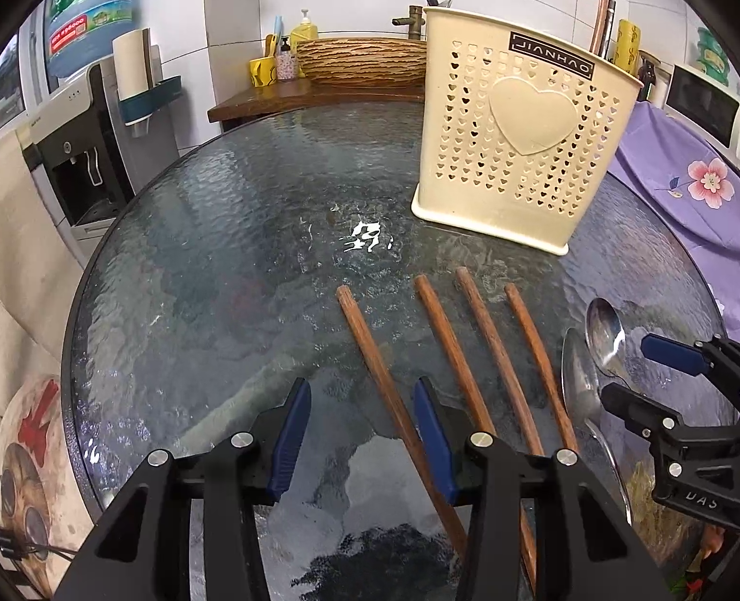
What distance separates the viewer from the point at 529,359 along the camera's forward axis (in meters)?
0.142

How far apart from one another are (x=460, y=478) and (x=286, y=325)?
118 millimetres

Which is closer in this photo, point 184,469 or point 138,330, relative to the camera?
point 184,469

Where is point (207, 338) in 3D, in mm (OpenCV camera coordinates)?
(-90, 21, 145)

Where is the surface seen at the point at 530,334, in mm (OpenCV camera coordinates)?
(89, 18, 147)

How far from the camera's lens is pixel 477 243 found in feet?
0.661

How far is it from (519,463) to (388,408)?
2.76 inches

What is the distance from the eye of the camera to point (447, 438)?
0.251 ft

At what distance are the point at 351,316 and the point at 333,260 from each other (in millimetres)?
46

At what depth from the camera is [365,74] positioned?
0.549 m

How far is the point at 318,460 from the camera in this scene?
110mm

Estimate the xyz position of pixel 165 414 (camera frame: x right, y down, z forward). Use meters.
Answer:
(-0.103, 0.057, 0.115)

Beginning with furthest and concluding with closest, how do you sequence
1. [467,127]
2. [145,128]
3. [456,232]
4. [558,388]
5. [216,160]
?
[145,128] → [216,160] → [456,232] → [467,127] → [558,388]

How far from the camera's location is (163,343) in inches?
5.55

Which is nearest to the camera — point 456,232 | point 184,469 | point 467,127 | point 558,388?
point 184,469

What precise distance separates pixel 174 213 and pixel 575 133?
32.8 centimetres

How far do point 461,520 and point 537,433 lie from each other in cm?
5.2

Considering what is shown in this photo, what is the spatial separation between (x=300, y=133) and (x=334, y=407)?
36.7 cm

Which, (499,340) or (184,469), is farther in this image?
(499,340)

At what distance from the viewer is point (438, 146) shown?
17.0 centimetres

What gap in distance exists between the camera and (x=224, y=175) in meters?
0.273

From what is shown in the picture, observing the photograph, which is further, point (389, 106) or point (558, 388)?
point (389, 106)

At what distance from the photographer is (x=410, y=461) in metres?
0.111
